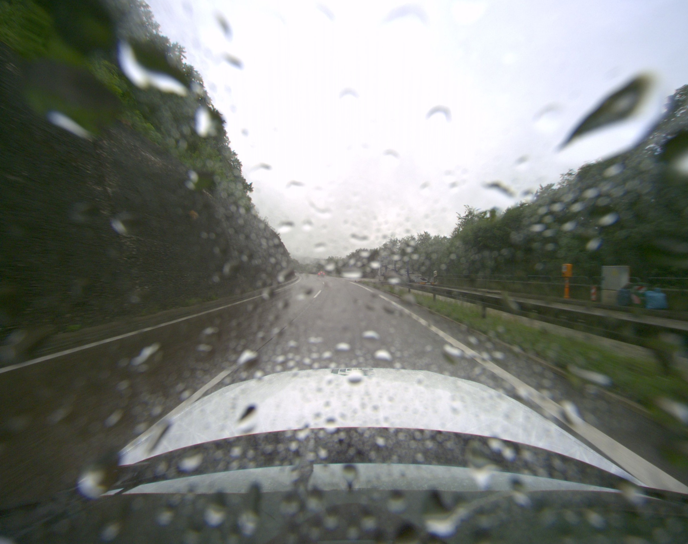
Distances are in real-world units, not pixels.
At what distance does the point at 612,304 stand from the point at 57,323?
60.6ft

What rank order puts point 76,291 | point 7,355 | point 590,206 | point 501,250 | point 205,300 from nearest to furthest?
point 7,355, point 76,291, point 205,300, point 590,206, point 501,250

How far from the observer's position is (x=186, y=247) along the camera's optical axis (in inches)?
520

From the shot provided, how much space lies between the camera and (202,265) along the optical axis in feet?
46.0

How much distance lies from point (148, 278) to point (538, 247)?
2643 centimetres

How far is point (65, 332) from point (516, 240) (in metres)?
31.0

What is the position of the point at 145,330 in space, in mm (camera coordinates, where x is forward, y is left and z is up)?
(7328, 5783, -1693)

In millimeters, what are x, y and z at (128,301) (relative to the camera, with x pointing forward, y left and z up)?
(8851, 7567, -1035)

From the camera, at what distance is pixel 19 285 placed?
607 centimetres

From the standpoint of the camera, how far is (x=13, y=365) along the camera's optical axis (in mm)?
4671

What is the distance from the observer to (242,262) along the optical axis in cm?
2031

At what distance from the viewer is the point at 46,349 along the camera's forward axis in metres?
5.62

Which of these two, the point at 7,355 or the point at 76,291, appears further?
the point at 76,291

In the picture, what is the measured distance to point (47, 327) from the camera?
21.0 feet

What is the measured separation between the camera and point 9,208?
6.31 m

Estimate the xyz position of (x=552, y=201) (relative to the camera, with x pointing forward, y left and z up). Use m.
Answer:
(28.48, -22.56, 7.50)

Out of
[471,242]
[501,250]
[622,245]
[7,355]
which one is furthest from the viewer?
[471,242]

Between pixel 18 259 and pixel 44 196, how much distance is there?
2.12m

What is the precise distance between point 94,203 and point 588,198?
28.1 m

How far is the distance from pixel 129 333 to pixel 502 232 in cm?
2854

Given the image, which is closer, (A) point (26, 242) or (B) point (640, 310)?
(A) point (26, 242)

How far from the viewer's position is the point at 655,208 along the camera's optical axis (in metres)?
15.9
